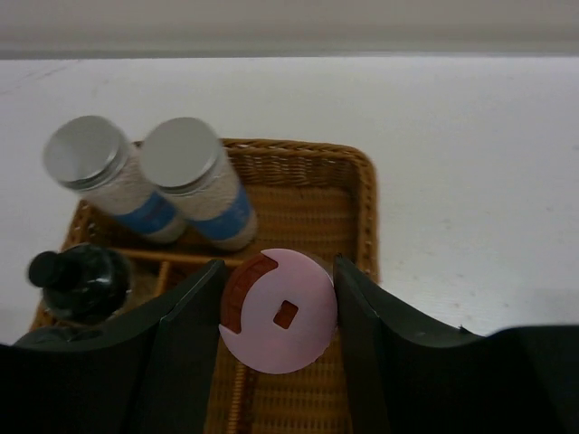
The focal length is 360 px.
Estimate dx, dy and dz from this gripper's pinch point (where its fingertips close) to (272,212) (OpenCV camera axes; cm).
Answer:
(-1.5, -2.7, 23.6)

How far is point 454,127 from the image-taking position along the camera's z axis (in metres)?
0.419

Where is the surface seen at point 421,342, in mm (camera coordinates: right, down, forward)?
(23, 21, 62)

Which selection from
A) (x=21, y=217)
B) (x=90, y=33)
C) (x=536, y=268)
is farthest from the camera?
(x=90, y=33)

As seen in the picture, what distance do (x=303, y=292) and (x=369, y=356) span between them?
5.3cm

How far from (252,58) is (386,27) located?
0.185 metres

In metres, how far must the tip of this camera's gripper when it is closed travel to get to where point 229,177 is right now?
0.143

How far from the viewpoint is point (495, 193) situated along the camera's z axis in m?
0.379

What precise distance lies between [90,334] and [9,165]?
51.8 cm

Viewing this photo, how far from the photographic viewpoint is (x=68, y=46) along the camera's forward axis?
551mm

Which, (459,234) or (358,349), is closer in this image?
(358,349)

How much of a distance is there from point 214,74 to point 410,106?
0.267 metres

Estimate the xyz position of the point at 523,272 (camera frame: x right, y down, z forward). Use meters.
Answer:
(0.226, 0.051, 0.342)

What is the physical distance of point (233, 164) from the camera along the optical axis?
0.378m

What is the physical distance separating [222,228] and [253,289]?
7.23 inches

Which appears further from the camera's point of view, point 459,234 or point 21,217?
point 21,217

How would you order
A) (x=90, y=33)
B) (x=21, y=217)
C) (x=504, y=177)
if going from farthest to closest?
(x=90, y=33) → (x=21, y=217) → (x=504, y=177)

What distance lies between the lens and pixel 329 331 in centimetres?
12.9

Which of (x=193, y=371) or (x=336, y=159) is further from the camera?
(x=336, y=159)

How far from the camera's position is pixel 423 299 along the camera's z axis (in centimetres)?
34.1

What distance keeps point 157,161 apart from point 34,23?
0.474 m

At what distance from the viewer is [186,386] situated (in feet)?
0.299

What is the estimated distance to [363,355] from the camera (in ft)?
0.292

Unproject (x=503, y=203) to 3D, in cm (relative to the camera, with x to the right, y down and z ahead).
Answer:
(22.5, -1.7, 37.3)

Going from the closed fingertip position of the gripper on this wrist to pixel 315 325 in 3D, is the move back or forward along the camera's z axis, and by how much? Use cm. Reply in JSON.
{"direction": "back", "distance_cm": 2.0}

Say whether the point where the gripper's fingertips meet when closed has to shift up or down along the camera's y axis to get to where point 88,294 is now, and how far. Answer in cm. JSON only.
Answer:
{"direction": "down", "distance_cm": 3.4}

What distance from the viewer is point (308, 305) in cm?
13.0
